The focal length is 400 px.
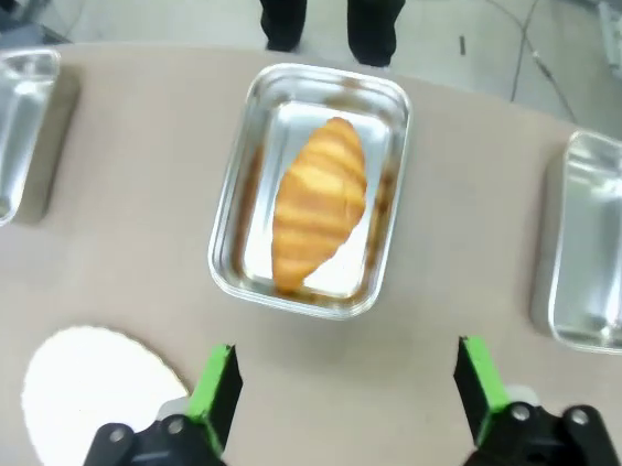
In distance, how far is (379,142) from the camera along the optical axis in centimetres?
33.8

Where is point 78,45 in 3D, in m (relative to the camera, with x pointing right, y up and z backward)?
(-0.274, 0.220, -0.375)

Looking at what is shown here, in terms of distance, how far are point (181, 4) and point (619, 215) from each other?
5.399ft

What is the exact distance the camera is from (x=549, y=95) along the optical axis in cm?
124.2

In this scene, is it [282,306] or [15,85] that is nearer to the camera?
[282,306]

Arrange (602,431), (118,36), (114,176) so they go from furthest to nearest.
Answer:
(118,36) > (114,176) > (602,431)

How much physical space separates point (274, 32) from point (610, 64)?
4.573 feet

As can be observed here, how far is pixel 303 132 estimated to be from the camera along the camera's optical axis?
345 mm

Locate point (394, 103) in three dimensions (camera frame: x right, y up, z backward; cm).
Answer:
(6.6, 10.5, -30.3)

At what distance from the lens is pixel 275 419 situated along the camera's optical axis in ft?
1.06

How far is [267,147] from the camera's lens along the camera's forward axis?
34.2 cm

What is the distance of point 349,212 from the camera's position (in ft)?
0.98

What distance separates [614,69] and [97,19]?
2.27 m

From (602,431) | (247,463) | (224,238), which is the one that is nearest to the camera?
(602,431)

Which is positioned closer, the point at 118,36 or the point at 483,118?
the point at 483,118

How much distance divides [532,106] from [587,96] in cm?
29.2

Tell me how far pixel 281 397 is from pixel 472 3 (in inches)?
61.97

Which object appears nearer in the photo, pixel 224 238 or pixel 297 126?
pixel 224 238

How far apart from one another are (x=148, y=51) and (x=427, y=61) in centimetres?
116.3

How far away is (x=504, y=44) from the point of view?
1.27 metres

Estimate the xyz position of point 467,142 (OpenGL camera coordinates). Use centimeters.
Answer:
(14.1, 8.3, -33.7)

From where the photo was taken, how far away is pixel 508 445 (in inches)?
3.07

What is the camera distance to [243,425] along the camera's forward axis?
0.32m
